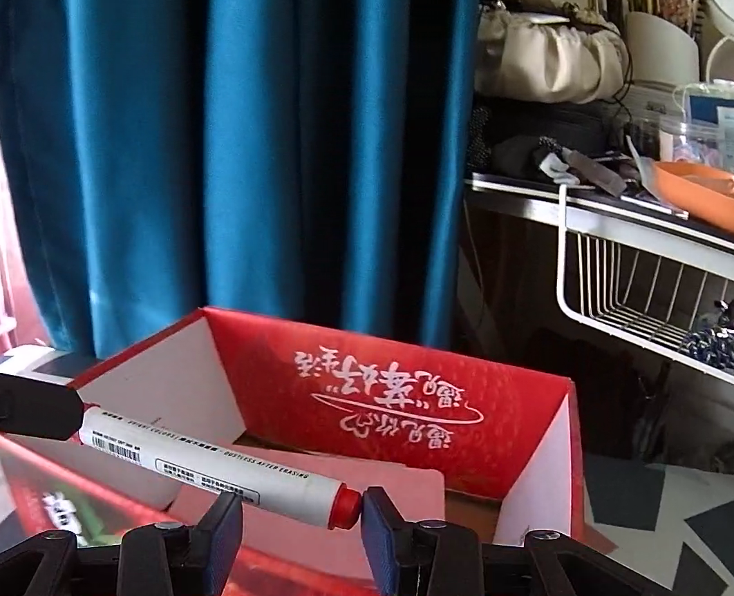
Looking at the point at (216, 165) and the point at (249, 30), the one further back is the point at (216, 165).
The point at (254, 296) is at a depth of 0.518 m.
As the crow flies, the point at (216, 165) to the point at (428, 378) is 0.281 m.
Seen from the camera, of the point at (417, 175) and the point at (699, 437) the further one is the point at (699, 437).
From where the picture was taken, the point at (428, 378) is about 0.383 m away.
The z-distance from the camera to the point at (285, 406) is 0.431 m.
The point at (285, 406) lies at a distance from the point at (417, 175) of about 0.257 m.
